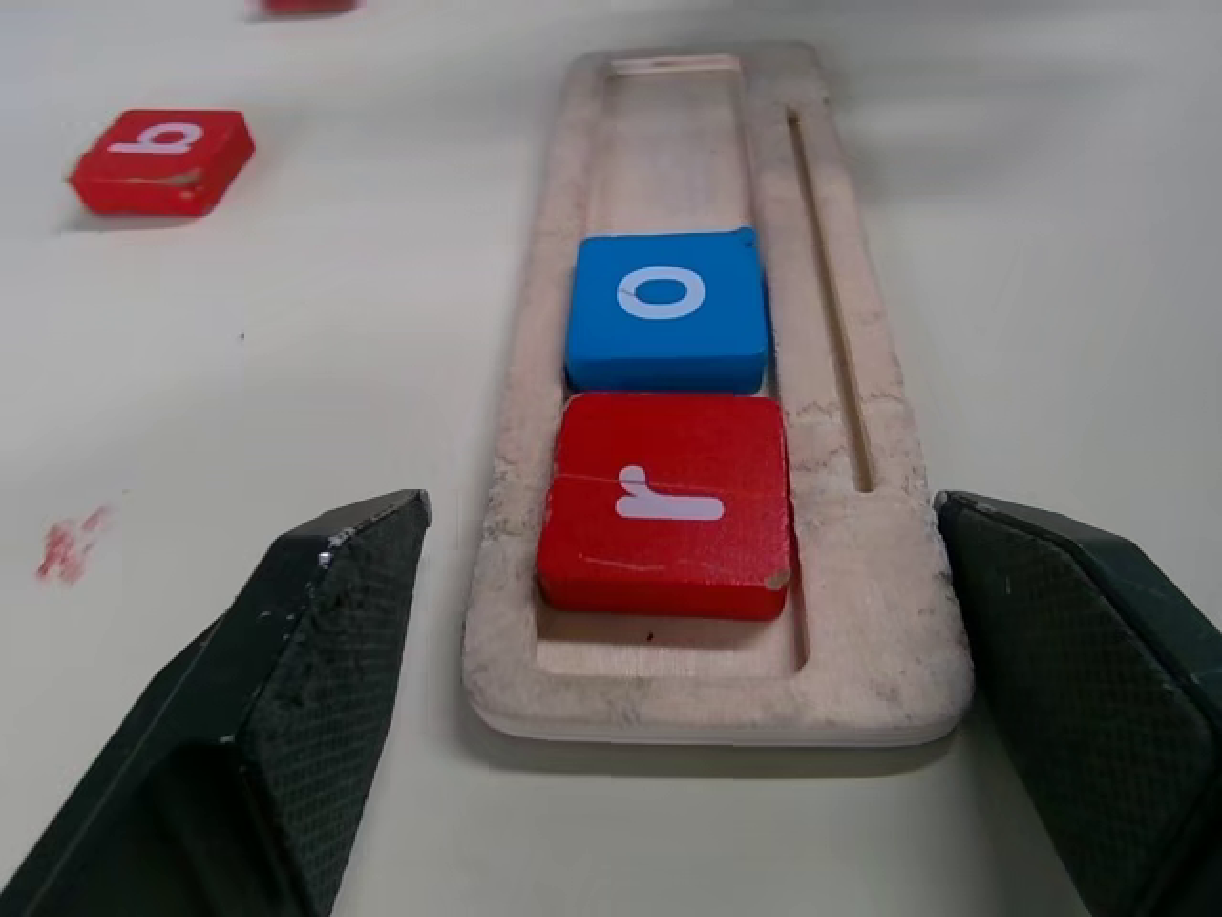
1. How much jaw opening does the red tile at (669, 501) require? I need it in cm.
~2.8 cm
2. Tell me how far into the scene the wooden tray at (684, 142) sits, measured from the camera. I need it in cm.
~14.9 cm
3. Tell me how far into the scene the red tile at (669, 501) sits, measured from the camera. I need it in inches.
~3.5 in
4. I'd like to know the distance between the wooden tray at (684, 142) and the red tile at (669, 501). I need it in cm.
~9.2 cm
